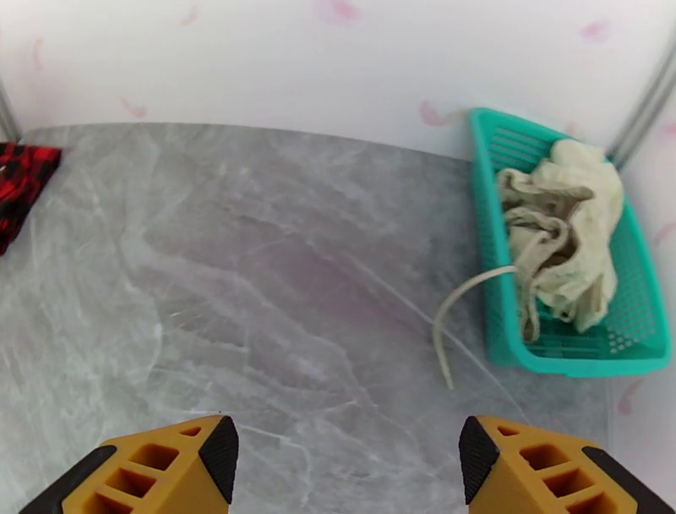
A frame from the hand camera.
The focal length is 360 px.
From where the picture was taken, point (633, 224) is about 36.0 centimetres away.
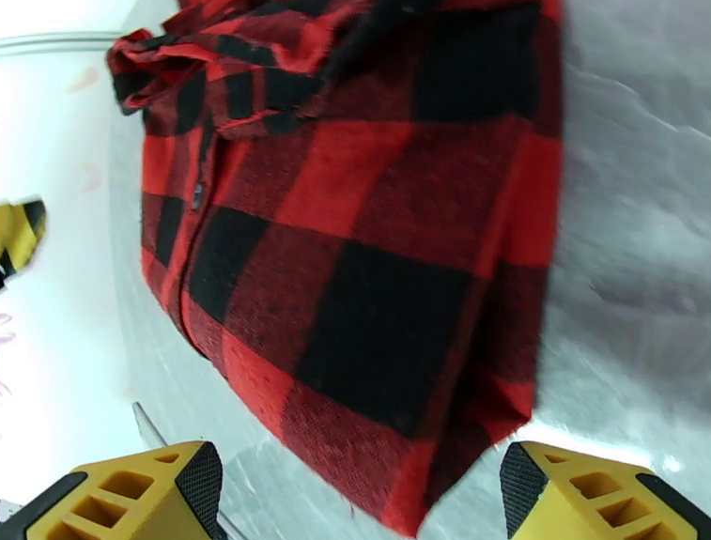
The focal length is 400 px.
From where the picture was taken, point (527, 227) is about 10.5 centimetres away.
